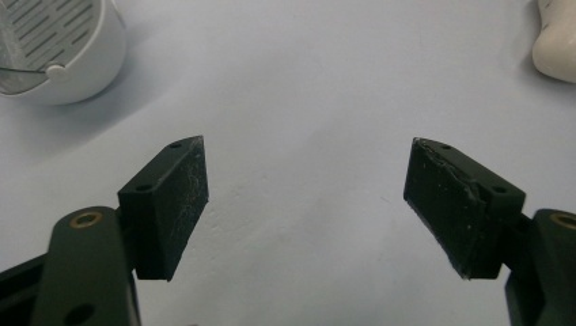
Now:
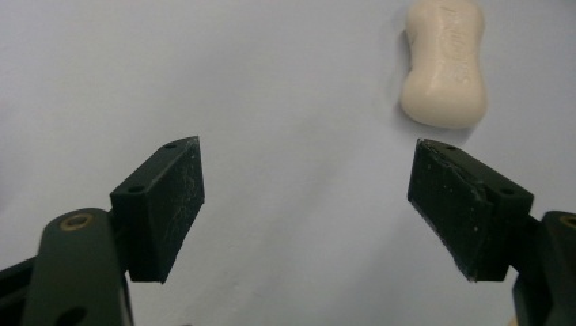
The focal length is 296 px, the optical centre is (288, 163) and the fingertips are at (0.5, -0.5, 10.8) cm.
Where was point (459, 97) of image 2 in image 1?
out of view
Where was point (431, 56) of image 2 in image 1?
[569, 10]
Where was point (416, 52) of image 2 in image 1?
[551, 13]
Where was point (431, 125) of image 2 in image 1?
[565, 80]
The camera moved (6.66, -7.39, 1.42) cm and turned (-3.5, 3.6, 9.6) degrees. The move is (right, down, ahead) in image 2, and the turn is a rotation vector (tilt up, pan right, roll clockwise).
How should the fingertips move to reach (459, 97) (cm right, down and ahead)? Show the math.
Match in image 1: out of view, so can't triangulate
Depth ~ 17.0 cm
Right of the camera ~ 10.0 cm
Down from the camera ~ -3.8 cm
From the fingertips = (right, down, depth) - fingertips = (10.0, -3.8, 17.0) - (0.5, -0.5, 10.8) = (9.5, -3.3, 6.2) cm
Between the fingers? no
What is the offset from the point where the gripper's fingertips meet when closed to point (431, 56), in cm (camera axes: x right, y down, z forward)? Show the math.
Match in image 1: (569, 10)
Lens distortion: small
Corrected for the turn = (569, 10) rotated by (3.5, -3.6, -9.6) degrees = (516, -48)
Parallax in y = -48 - 56 = -104 px
Pixels from centre = -48 - 163 = -211 px
Depth = (focal length * move down - pixels from centre * move ahead) / parallax = (296 * (-7.39) - (-211) * 1.42) / (-104) = (-2187.44 - (-299.62)) / (-104) = -1887.82 / (-104) = 18.2 cm
Right of the camera = (x - centre x) * depth / focal length = (431 - 288) * 18.2 / 296 = 8.8 cm
Down from the camera = (y - centre y) * depth / focal length = (56 - 163) * 18.2 / 296 = -6.6 cm
From the fingertips = (right, down, depth) - fingertips = (8.8, -6.6, 18.2) - (0.5, -0.5, 10.8) = (8.3, -6.1, 7.4) cm
Between the fingers? no
